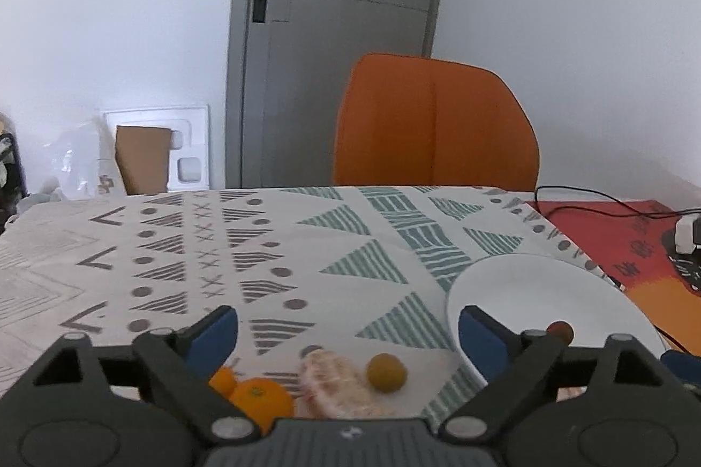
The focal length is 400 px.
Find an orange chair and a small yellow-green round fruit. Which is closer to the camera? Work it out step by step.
Orange chair: at (435, 122), depth ≈ 82.4 cm
Small yellow-green round fruit: at (386, 372), depth ≈ 25.3 cm
Comparison: 25.3 < 82.4
Closer to the camera: small yellow-green round fruit
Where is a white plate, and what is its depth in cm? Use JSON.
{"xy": [515, 283], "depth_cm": 34.7}
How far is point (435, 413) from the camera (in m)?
0.243
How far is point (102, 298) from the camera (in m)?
0.287
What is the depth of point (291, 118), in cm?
167.0
